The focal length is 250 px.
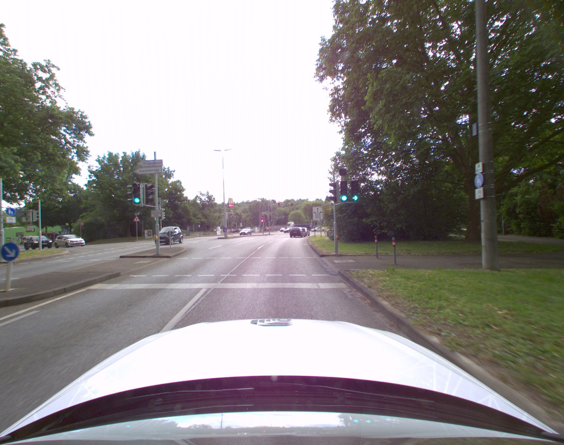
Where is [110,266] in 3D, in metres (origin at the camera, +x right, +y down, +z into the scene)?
(-6.51, 1.65, 9.11)

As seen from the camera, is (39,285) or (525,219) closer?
(39,285)

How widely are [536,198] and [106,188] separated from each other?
1993 inches

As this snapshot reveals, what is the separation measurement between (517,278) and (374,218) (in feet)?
40.4

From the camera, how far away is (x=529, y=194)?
73.1 feet

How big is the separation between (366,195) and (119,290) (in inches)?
663

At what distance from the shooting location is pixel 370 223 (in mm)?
20857

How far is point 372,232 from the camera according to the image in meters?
21.1

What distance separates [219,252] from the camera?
46.0 ft

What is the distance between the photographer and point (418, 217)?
17.9 metres

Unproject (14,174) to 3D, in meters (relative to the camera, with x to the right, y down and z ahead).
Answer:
(-18.17, -3.24, 15.92)

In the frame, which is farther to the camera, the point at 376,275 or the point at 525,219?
the point at 525,219

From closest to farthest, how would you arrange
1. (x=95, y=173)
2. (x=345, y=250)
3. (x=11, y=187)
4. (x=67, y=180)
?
(x=345, y=250) < (x=11, y=187) < (x=67, y=180) < (x=95, y=173)

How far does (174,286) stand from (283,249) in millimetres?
9702

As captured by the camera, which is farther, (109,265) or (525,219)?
(525,219)

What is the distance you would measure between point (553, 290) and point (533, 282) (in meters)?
0.80

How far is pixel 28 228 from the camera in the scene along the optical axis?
6944cm

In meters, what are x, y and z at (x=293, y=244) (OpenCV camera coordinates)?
(0.94, 1.77, 20.70)

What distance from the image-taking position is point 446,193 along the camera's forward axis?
71.4 feet

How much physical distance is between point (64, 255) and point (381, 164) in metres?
22.4

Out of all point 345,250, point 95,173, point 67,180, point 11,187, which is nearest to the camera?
point 345,250

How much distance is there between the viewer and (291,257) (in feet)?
39.0

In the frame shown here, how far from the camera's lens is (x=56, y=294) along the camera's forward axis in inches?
209
